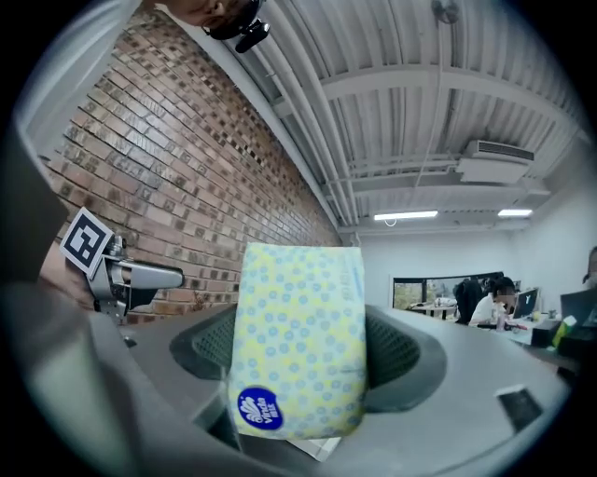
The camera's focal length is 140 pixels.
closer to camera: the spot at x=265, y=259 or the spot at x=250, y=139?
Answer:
the spot at x=265, y=259
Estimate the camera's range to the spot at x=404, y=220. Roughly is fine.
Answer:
about 2.9 m
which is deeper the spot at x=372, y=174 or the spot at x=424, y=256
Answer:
the spot at x=424, y=256
